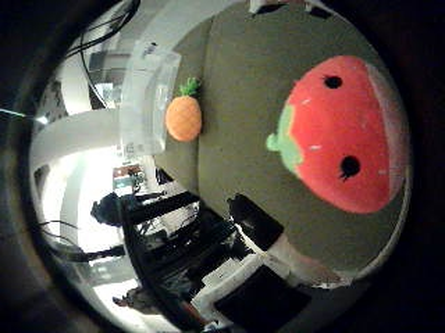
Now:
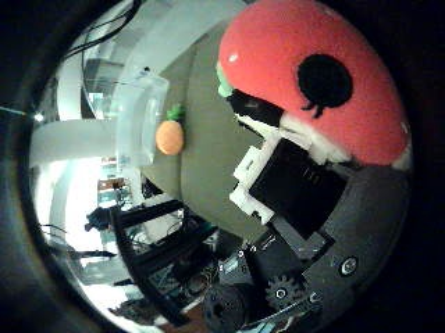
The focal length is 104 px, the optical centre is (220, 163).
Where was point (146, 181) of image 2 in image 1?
[160, 168]
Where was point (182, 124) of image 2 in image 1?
[199, 101]
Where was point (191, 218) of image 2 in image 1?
[207, 211]
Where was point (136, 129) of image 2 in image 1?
[144, 112]
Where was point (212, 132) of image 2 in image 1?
[243, 110]
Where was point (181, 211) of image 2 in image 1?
[196, 203]
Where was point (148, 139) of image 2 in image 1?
[159, 124]
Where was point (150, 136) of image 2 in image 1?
[161, 121]
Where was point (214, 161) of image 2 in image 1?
[246, 151]
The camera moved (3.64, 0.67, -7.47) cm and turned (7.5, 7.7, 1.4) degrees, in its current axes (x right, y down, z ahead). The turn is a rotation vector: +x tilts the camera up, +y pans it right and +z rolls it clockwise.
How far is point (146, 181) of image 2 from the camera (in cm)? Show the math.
In image 1: (160, 168)
Lens distortion: too large to triangulate
Depth ~ 155.5 cm
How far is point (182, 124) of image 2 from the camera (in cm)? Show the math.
In image 1: (199, 101)
Lens distortion: too large to triangulate
Depth ~ 33.5 cm
